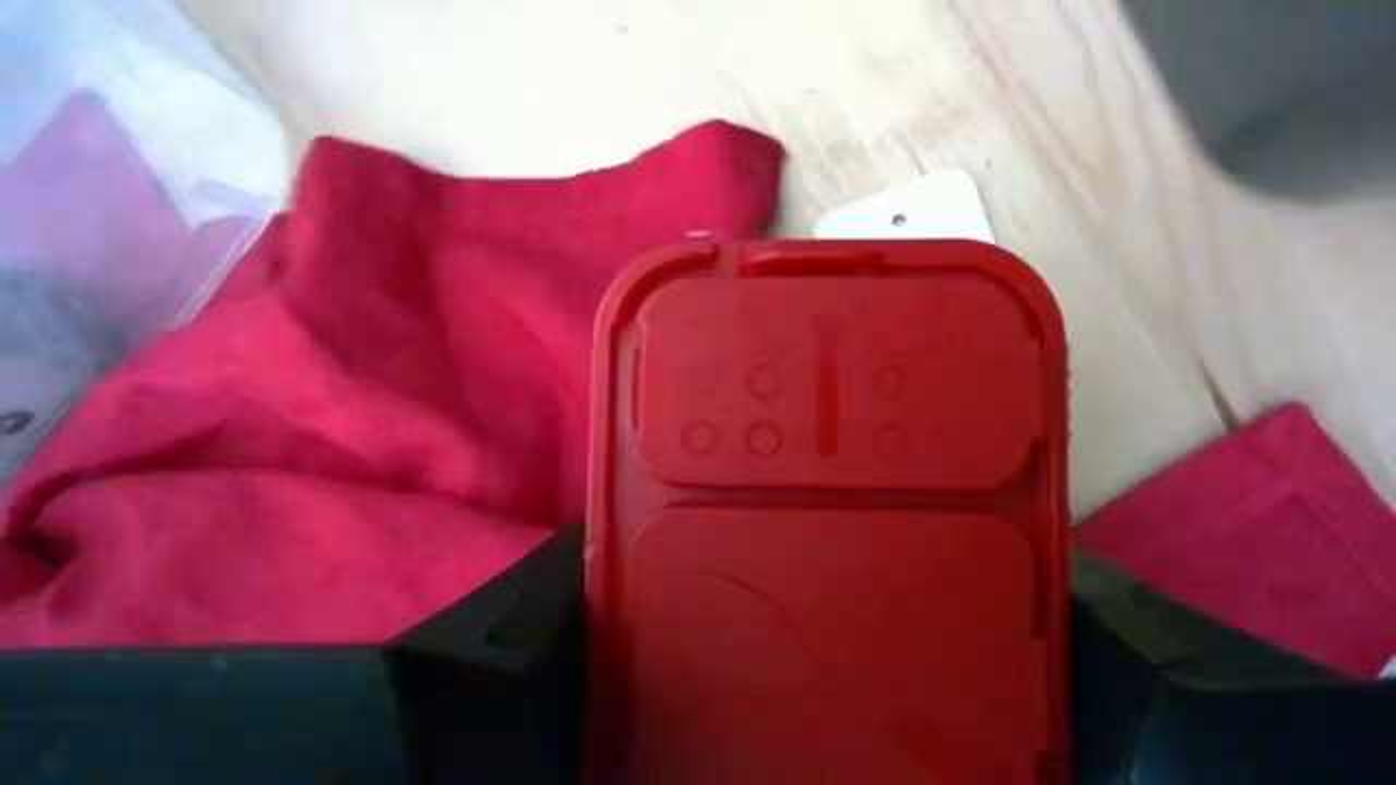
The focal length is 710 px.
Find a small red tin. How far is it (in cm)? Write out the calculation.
Position in the image: (829, 544)
Edges: (590, 512), (1065, 512)
Span in pixels = 1065 - 590 = 475 px
Physical span ~ 4.5 cm
Distance from the camera = focal length * physical span / span in pixels = 710 * 4.5 / 475 = 6.7 cm
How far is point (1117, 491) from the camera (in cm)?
14.4
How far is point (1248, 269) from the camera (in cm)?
14.1
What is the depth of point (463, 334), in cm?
16.6
